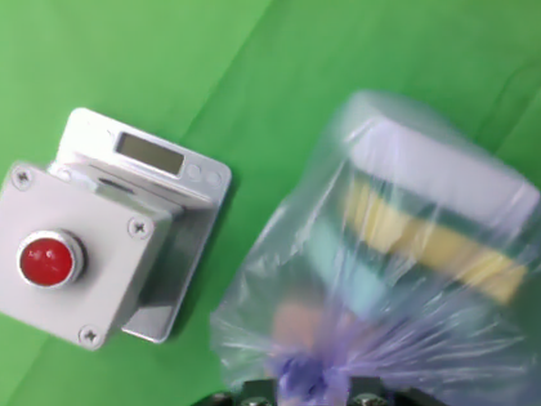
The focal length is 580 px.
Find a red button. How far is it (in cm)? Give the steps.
Pixel: (48, 258)
Edges: (19, 262), (75, 262)
Apparent span = 75 - 19 = 56 px
True span ~ 2.5 cm
Depth = focal length * true span / apparent span = 580 * 2.5 / 56 = 25.9 cm
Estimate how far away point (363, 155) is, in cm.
28.1
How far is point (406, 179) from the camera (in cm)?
28.1
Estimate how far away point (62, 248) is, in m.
0.27
